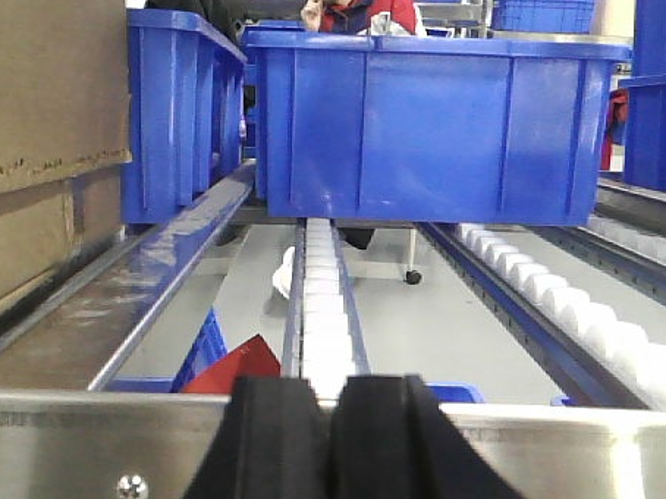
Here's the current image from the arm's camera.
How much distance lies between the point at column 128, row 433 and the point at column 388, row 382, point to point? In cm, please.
12.3 centimetres.
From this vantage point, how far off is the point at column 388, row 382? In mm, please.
111 millimetres.
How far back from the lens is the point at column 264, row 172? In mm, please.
706 millimetres.
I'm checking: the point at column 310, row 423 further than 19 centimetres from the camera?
No.
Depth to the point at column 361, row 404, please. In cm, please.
10.5 centimetres.
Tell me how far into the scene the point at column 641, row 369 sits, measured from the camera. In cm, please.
33.4 centimetres.
